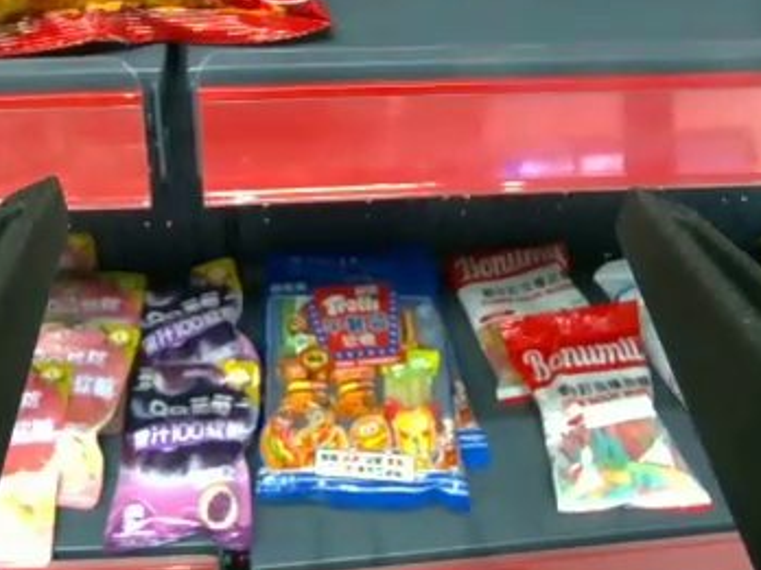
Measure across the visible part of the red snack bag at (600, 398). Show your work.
True span ≈ 14.5 cm
Edges: (572, 311), (634, 505)
Span in pixels = √((634 - 572)² + (505 - 311)²) = 204 px
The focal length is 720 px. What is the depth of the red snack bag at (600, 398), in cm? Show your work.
Distance from the camera = focal length × true span / span in pixels = 720 × 14.5 / 204 = 51.2 cm
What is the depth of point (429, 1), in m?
0.251
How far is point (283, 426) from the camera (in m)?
0.496
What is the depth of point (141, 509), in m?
0.473
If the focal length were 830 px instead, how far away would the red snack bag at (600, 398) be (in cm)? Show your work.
Distance from the camera = focal length × true span / span in pixels = 830 × 14.5 / 204 = 59.0 cm
